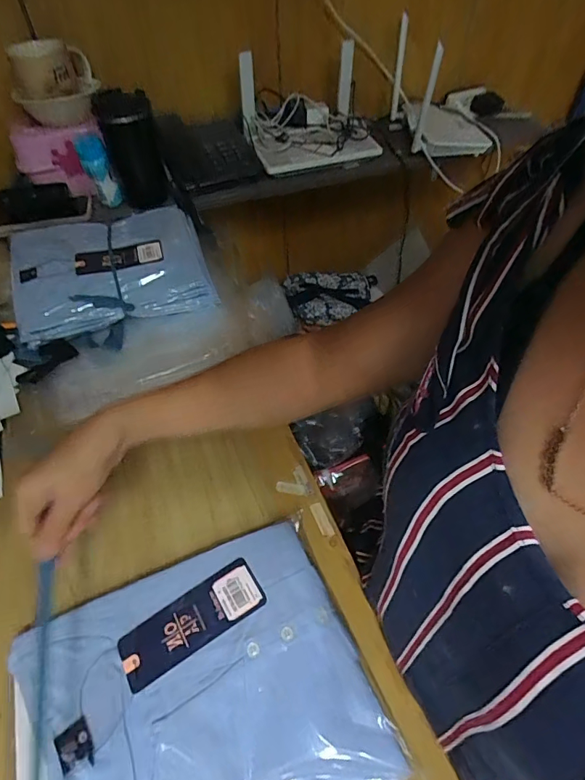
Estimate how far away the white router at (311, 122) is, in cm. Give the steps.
Edges: (238, 66), (382, 154)
True size ≈ 30.4 cm
Size in pixels = sqrt((382 - 238)^2 + (154 - 66)^2) = 169 px
Focal length ≈ 440 px
Depth = focal length * true size / size in pixels = 440 * 30.4 / 169 = 79.1 cm
